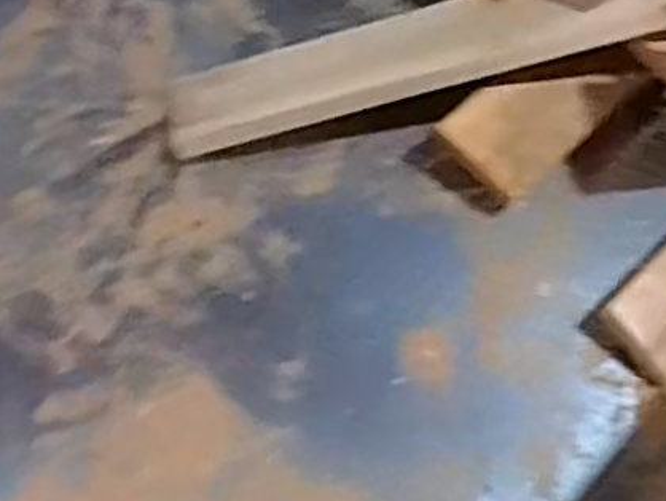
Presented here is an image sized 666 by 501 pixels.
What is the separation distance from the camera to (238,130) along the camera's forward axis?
0.711m

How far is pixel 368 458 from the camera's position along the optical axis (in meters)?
0.623

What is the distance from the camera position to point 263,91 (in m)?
0.728

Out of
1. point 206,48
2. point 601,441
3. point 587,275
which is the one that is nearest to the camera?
point 601,441

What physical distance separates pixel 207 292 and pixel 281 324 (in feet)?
0.198

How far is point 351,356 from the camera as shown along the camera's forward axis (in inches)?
26.02

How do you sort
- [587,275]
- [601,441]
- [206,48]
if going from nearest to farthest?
[601,441] → [587,275] → [206,48]

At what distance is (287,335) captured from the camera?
2.198 ft

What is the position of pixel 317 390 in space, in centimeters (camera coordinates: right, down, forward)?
(-1.0, 9.5, 64.8)

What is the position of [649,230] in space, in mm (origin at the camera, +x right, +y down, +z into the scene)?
(237, -15, 703)

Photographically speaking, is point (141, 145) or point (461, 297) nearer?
point (461, 297)

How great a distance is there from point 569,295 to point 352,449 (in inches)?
7.67

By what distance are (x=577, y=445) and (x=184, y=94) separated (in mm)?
393

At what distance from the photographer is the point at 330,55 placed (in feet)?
2.398

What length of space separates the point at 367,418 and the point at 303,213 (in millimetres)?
171

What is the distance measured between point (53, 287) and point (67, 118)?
0.160 m

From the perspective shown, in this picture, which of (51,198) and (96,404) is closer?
(96,404)

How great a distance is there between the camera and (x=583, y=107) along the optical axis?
72.7cm

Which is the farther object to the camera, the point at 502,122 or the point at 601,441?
the point at 502,122

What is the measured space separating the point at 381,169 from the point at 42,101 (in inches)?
11.42

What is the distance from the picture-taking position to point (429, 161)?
739 mm

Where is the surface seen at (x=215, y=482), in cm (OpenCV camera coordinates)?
(-7.5, 14.9, 61.7)

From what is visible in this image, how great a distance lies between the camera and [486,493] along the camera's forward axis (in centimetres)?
60.9
